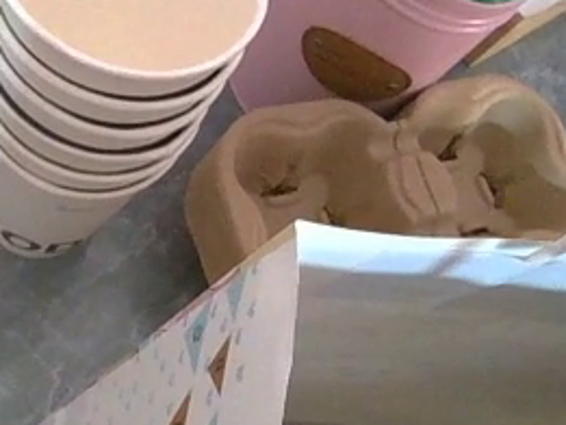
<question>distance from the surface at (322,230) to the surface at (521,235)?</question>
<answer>31.5cm</answer>
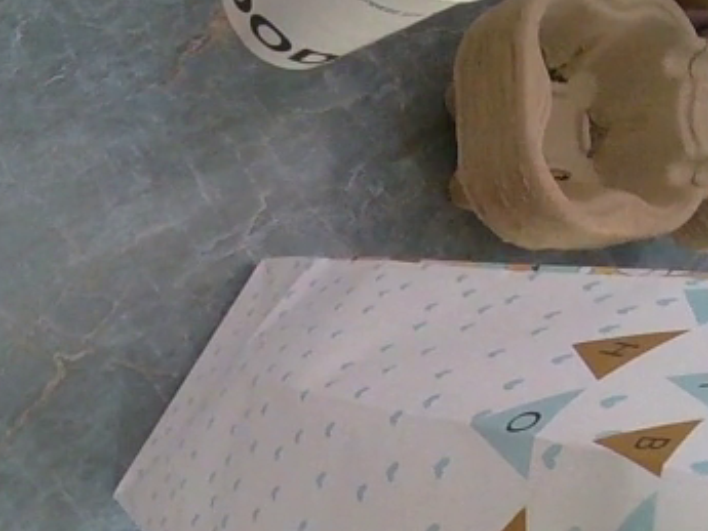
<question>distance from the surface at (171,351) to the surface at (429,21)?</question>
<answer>19.9cm</answer>
